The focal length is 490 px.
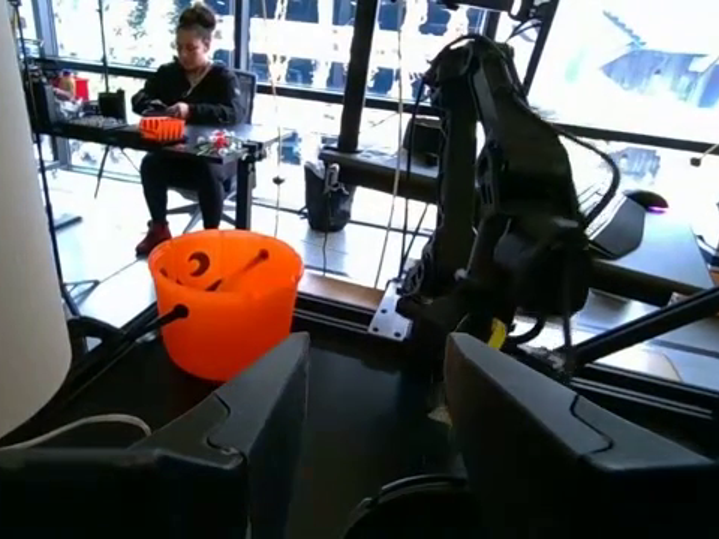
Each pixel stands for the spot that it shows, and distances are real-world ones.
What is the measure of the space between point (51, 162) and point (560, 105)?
3.66 meters

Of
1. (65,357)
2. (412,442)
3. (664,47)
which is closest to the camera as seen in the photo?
(65,357)

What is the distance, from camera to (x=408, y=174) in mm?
997

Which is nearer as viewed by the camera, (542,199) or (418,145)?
(542,199)

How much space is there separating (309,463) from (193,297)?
0.20m

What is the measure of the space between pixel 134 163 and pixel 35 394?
3.58 m

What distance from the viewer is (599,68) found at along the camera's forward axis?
291.2 centimetres

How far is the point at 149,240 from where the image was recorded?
2699 mm

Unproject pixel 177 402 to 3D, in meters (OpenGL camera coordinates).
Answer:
(-0.197, -0.144, -0.508)

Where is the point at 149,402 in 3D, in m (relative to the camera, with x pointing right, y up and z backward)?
(-0.226, -0.142, -0.501)

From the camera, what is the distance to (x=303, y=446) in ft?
1.57

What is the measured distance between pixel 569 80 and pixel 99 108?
8.511 ft

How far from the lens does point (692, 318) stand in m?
0.56

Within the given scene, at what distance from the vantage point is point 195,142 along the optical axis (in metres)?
1.93

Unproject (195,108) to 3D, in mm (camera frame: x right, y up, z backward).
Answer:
(-777, 763, -2240)

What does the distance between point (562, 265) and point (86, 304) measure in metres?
2.28

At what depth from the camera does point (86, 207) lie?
3150mm

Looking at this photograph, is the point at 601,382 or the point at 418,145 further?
the point at 418,145

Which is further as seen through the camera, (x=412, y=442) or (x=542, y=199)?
(x=412, y=442)

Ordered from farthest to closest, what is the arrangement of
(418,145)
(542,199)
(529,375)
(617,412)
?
(418,145) > (617,412) > (542,199) > (529,375)

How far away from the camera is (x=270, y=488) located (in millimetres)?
73

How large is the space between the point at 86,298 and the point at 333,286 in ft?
6.18

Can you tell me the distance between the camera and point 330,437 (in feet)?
1.63
